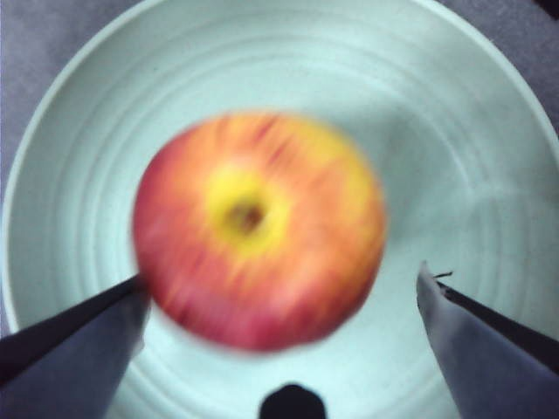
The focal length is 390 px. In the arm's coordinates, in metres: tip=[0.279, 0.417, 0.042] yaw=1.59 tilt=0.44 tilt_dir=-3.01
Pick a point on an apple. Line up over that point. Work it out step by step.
Apple: at (258, 223)
Spot straight below the gripper: (286, 284)
Error right in the image ~ -0.005 m
Error up in the image ~ 0.020 m
Image right, in the arm's axes = (cos(yaw), sin(yaw)) = (cos(1.59), sin(1.59)) = (-0.019, 1.000)
Image up, in the arm's axes = (-sin(yaw), cos(yaw)) = (-1.000, -0.019)
Move = error right * image right + error up * image up = -0.005 * (-0.019, 1.000) + 0.020 * (-1.000, -0.019) = (-0.020, -0.005) m
New position = tip + move = (0.279, 0.417) + (-0.020, -0.005) = (0.259, 0.412) m
Distance to move = sqrt((-0.020)**2 + (-0.005)**2) = 0.021 m
Already lined up (within 0.02 m)? 0.021 >= 0.02, so no
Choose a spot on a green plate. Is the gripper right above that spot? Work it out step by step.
Green plate: at (458, 139)
Spot straight below the gripper: (286, 284)
Error right in the image ~ 0.062 m
Error up in the image ~ 0.053 m
Image right, in the arm's axes = (cos(yaw), sin(yaw)) = (cos(1.59), sin(1.59)) = (-0.019, 1.000)
Image up, in the arm's axes = (-sin(yaw), cos(yaw)) = (-1.000, -0.019)
Move = error right * image right + error up * image up = 0.062 * (-0.019, 1.000) + 0.053 * (-1.000, -0.019) = (-0.054, 0.061) m
New position = tip + move = (0.279, 0.417) + (-0.054, 0.061) = (0.225, 0.478) m
Distance to move = sqrt((-0.054)**2 + 0.061**2) = 0.081 m
Lined up (within 0.02 m)? 0.081 >= 0.02, so no
